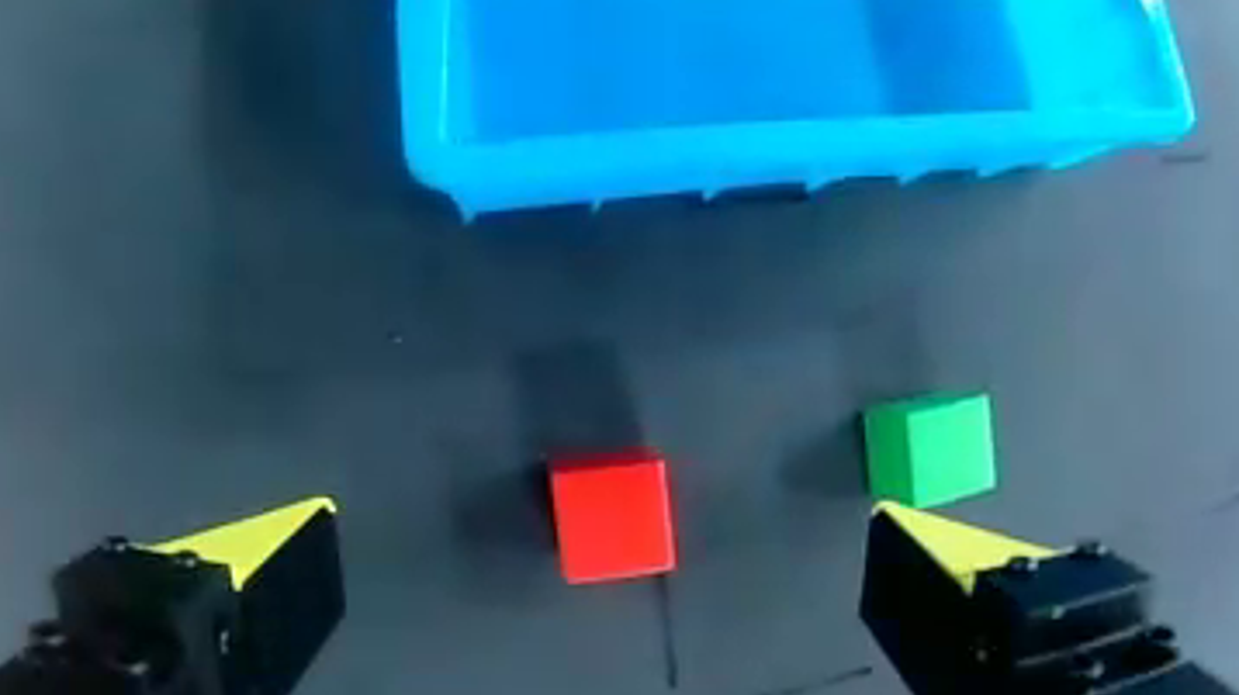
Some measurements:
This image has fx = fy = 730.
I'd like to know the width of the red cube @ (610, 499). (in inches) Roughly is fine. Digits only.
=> 1
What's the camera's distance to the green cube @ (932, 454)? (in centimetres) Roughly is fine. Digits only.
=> 19
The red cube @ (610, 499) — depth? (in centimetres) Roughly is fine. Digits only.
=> 18
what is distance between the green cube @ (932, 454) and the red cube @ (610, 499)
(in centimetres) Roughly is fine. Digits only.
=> 9
